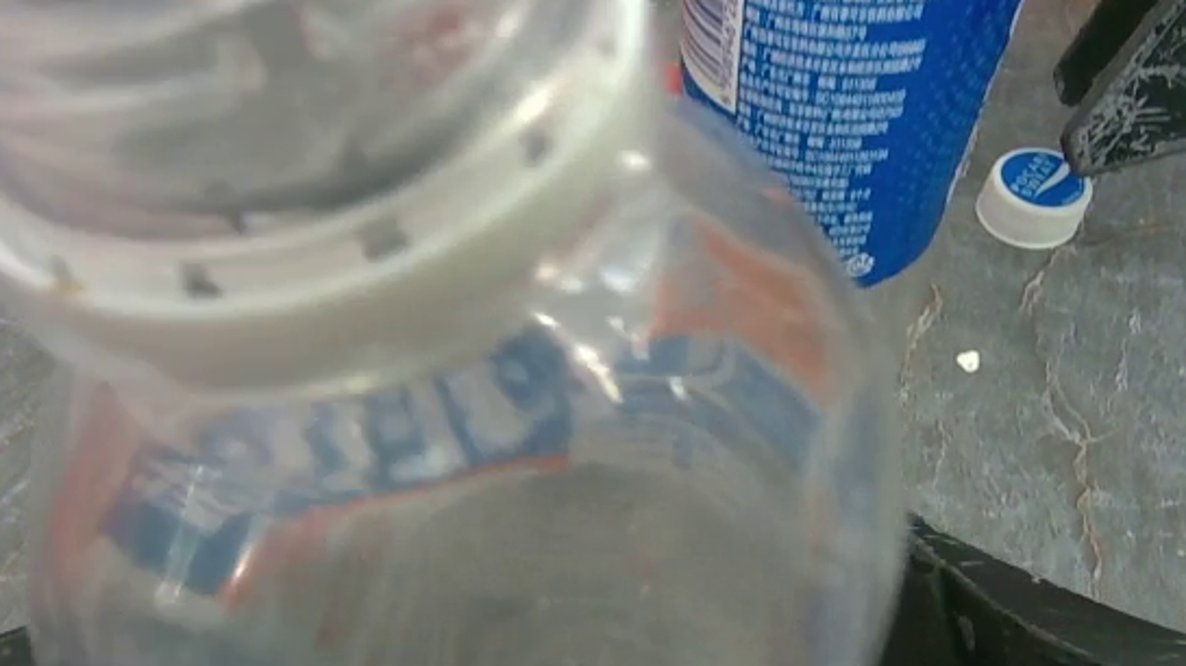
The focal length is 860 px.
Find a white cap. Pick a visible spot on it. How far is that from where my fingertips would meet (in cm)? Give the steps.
Where the fingertips would meet: pixel (589, 500), depth: about 14.9 cm
White cap: pixel (1034, 201), depth: about 25.2 cm
Ahead = object depth - fingertip depth = 25.2 - 14.9 = 10.3 cm
Right of the fingertips: about 13.1 cm
Down from the fingertips: about -7.5 cm
Straight-line distance = sqrt(ahead^2 + right^2 + down^2) = sqrt(10.3^2 + 13.1^2 + (-7.5)^2) = 18.3 cm
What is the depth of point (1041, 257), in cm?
26.0
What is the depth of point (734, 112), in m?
0.146
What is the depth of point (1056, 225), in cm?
25.5
